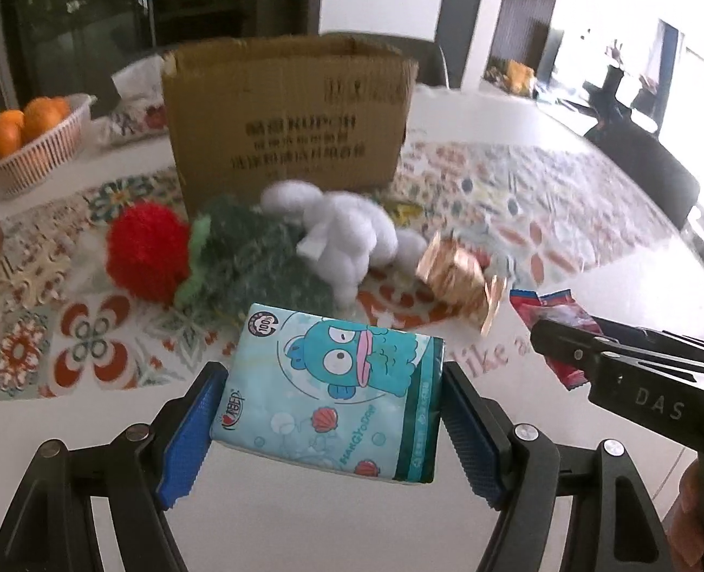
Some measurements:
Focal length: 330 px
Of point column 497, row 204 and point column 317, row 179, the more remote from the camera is point column 497, row 204.
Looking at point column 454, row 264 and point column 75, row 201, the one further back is point column 75, row 201.
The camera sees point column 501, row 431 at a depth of 8 centimetres.
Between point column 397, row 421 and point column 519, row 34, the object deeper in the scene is point column 519, row 34.
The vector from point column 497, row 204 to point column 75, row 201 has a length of 55 centimetres.
